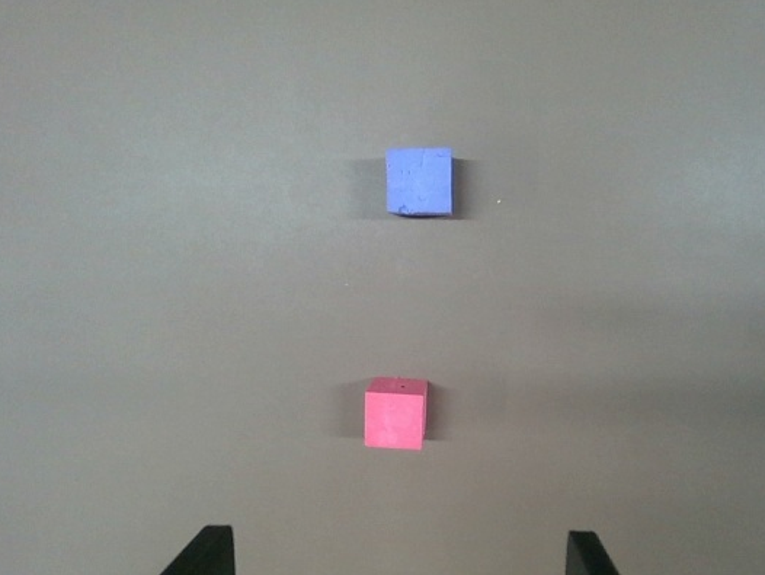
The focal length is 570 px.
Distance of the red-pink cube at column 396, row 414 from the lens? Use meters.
About 0.577 meters
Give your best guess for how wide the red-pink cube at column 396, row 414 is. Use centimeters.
About 6.6 centimeters
